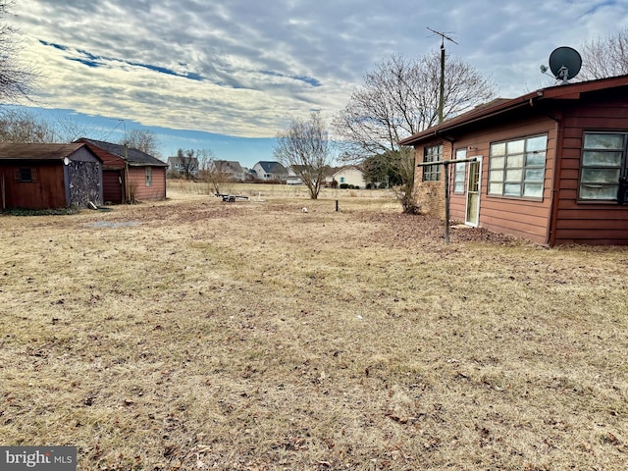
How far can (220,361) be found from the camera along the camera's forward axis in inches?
113

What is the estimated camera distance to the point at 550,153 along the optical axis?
680cm

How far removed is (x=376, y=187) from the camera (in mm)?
48219

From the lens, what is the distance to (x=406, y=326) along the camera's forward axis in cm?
355

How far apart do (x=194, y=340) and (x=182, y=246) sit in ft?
14.9

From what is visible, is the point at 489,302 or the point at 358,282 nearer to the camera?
the point at 489,302

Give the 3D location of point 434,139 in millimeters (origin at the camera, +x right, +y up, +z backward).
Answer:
(4338, 3453, -12906)

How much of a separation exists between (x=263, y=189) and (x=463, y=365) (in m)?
34.3

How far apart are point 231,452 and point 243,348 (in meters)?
1.22

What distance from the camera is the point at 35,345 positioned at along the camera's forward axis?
10.00ft

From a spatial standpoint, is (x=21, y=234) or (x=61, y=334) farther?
(x=21, y=234)

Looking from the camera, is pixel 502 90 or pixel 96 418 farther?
pixel 502 90

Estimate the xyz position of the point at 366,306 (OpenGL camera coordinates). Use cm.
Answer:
(60, -81, -407)

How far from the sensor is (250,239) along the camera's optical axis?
26.9 feet

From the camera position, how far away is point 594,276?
16.3 ft

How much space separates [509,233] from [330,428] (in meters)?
7.69

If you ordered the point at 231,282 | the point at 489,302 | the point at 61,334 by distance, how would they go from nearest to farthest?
the point at 61,334 < the point at 489,302 < the point at 231,282

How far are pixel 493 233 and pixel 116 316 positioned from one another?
27.1 ft

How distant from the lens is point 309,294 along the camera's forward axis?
448 centimetres

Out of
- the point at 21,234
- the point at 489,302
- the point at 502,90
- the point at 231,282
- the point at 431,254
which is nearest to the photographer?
the point at 489,302

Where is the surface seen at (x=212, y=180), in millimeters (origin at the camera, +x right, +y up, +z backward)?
(-8253, 4505, -29062)

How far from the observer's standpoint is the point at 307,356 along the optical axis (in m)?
2.95

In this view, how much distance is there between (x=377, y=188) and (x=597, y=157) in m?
39.8
